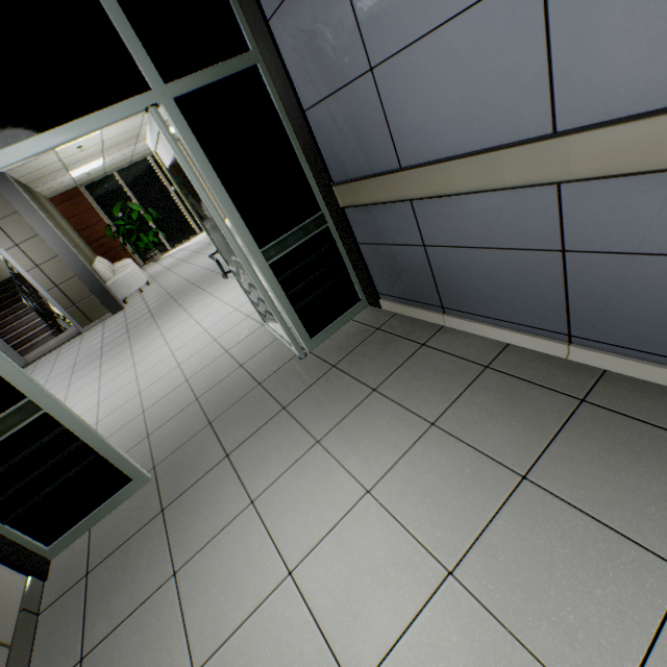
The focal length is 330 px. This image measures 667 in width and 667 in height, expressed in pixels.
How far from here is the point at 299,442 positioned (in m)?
2.14

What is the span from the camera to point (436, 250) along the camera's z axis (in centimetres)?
208

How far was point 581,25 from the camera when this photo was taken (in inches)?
40.3

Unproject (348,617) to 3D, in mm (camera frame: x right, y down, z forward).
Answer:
(59, 1100, 1292)

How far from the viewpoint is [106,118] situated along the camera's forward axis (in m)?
1.85

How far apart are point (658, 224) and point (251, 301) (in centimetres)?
304

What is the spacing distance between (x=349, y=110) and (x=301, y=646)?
8.47ft

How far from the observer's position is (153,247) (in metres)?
13.6

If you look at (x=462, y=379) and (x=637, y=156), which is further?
(x=462, y=379)

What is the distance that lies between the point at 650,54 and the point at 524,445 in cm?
143

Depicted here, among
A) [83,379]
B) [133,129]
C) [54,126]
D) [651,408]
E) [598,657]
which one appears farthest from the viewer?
[133,129]

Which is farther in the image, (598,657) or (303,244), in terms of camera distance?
(303,244)

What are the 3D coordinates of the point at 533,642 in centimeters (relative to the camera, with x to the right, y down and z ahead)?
(62, 97, 104)

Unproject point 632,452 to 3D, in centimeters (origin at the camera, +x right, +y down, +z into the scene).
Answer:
(120, 48, 133)

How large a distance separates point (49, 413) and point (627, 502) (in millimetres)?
2916

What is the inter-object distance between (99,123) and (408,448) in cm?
244

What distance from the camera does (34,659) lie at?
1703mm

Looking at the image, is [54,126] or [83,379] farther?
[83,379]

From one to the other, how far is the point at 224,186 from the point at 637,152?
2.14m

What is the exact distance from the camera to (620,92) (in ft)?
3.43

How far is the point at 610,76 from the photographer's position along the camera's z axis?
3.42 ft

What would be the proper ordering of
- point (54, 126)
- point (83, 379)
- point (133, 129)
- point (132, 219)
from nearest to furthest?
1. point (54, 126)
2. point (83, 379)
3. point (133, 129)
4. point (132, 219)

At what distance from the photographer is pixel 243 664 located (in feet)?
4.31
